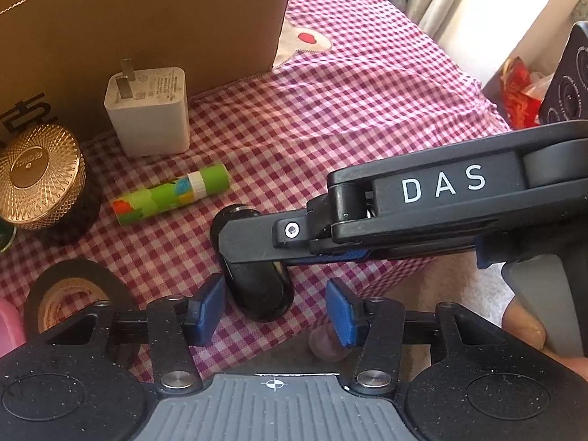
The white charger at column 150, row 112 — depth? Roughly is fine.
Around 6 in
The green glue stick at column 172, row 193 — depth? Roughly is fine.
Around 6 in
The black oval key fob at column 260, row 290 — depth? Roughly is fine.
Around 6 in
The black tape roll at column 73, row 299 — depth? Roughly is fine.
Around 5 in
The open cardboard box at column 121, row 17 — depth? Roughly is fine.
Around 5 in
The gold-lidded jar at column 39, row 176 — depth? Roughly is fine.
Around 5 in
